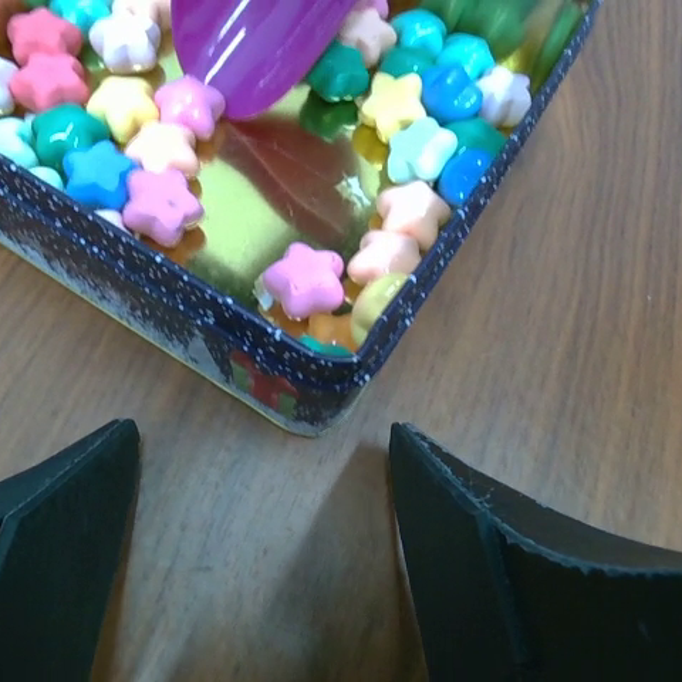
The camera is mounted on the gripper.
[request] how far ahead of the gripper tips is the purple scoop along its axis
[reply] Something like 11.4 cm.
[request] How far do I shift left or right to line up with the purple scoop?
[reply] Maybe 0.6 cm left.
